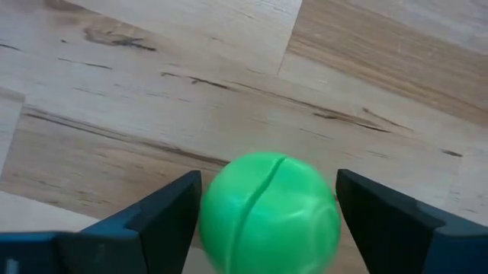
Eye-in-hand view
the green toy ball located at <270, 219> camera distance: 0.08 m
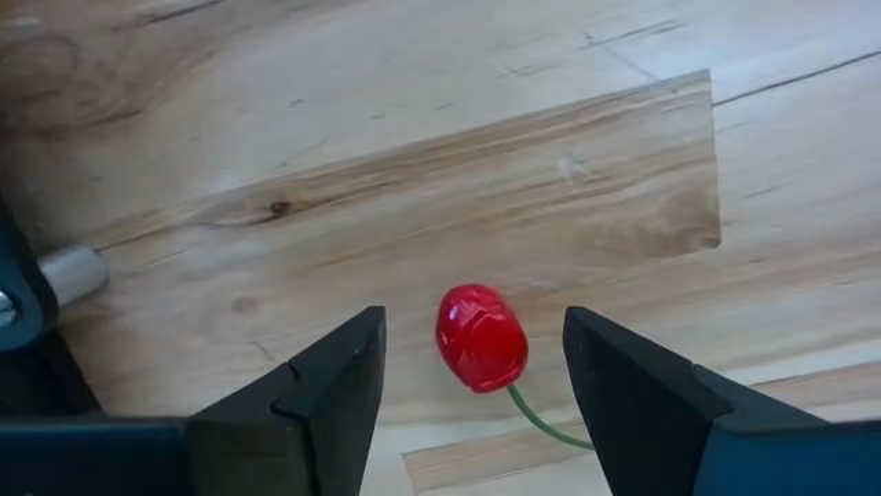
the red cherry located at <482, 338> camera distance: 0.10 m
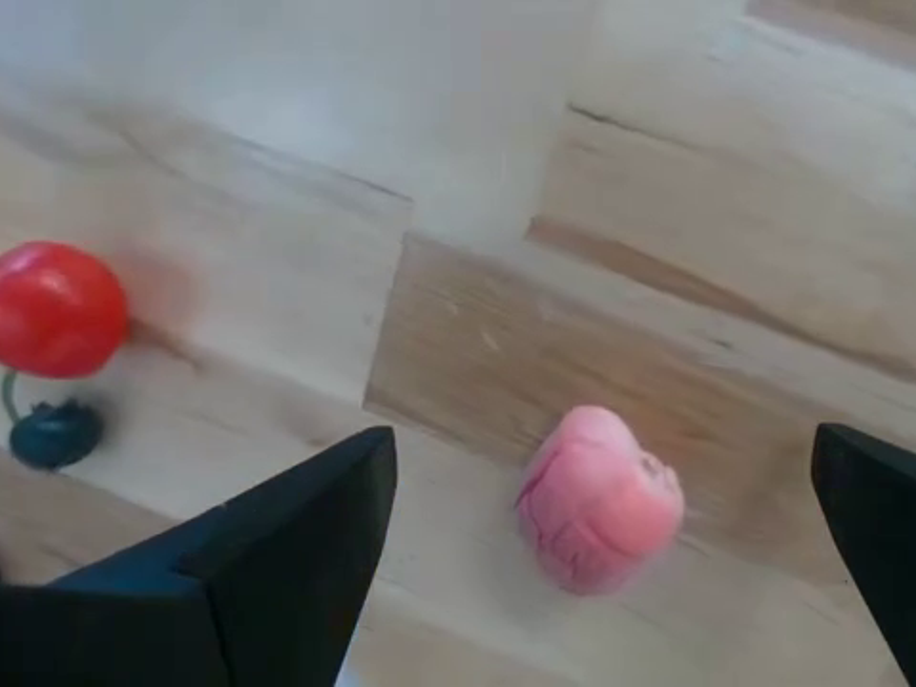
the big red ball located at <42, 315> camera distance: 0.11 m
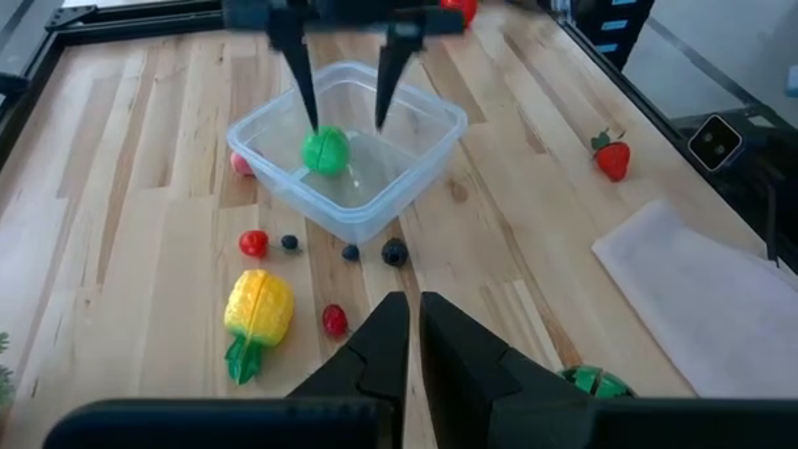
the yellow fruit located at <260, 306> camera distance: 0.31 m
